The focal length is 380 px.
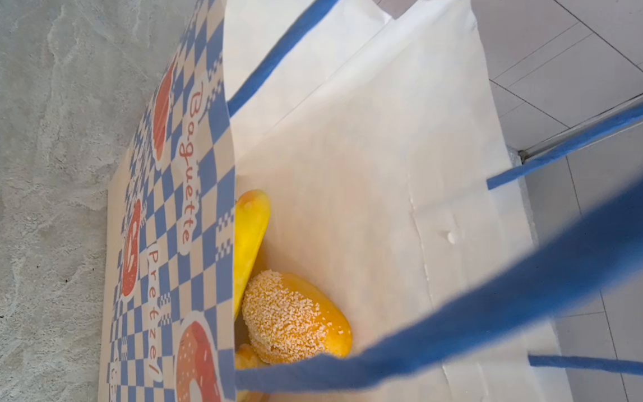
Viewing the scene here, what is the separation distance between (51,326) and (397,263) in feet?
0.916

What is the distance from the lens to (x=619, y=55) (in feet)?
2.475

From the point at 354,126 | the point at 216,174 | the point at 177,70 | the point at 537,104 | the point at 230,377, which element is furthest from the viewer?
the point at 537,104

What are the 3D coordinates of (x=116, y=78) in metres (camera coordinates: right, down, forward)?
(-0.224, -0.127, 0.386)

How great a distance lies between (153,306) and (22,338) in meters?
0.205

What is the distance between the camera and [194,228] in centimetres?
12.1

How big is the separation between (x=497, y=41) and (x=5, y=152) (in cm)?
71.7

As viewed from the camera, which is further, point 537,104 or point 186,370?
point 537,104

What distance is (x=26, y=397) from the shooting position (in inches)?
9.34

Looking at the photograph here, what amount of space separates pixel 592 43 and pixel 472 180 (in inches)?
24.55

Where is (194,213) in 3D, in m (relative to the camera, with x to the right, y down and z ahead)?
(-0.044, 0.004, 0.123)

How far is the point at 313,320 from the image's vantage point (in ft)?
0.930

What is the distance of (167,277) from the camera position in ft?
0.452

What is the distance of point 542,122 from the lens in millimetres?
877

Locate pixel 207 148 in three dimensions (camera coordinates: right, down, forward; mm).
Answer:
(-38, -16, 121)

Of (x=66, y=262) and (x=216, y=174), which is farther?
(x=66, y=262)

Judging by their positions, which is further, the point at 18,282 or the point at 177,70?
the point at 18,282

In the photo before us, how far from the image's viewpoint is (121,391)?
0.189 m

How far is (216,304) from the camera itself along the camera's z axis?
0.102m

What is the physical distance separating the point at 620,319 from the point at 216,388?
3.030 feet

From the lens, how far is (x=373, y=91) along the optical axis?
262 mm

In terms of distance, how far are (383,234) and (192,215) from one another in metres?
0.168

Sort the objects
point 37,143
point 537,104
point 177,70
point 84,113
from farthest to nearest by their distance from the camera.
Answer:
point 537,104 → point 84,113 → point 37,143 → point 177,70
